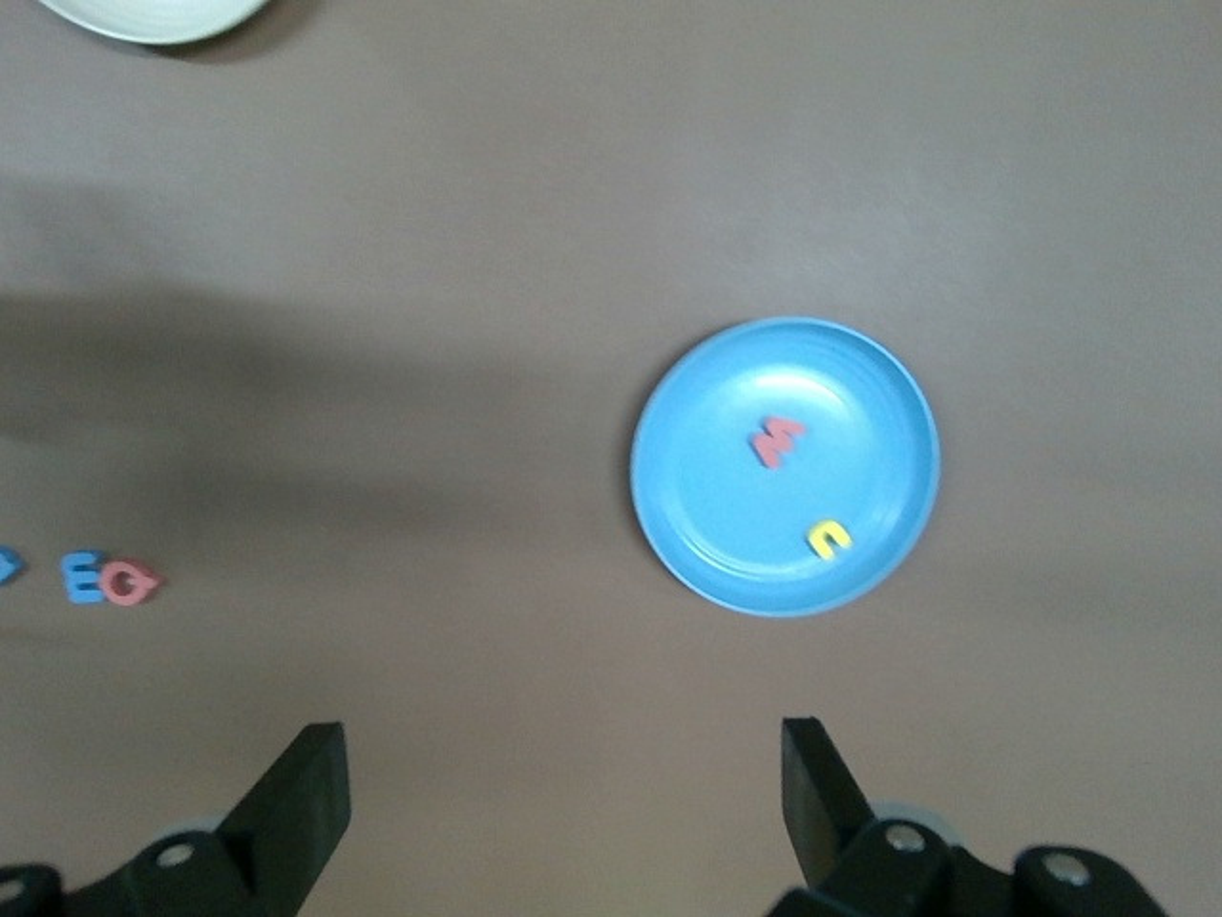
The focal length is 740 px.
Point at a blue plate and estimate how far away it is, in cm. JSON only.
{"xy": [787, 463], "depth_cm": 49.4}
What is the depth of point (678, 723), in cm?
54.2
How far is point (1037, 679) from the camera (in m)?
0.534
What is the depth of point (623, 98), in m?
0.454
